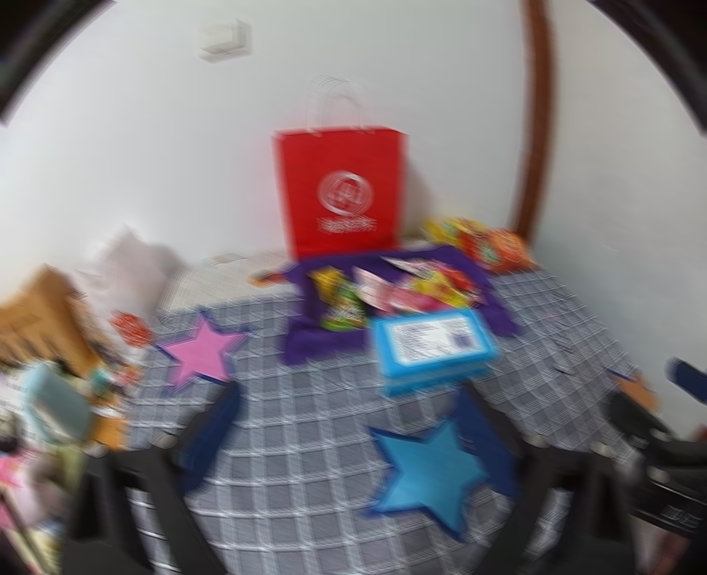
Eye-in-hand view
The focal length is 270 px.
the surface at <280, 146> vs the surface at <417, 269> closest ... The surface at <280, 146>.
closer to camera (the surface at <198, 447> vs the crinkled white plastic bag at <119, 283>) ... The surface at <198, 447>.
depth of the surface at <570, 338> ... 14.8 inches.
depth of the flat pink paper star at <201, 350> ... 15.3 inches.
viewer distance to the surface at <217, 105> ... 15.2 inches.
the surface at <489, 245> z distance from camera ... 20.6 inches.
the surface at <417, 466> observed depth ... 10.0 inches.
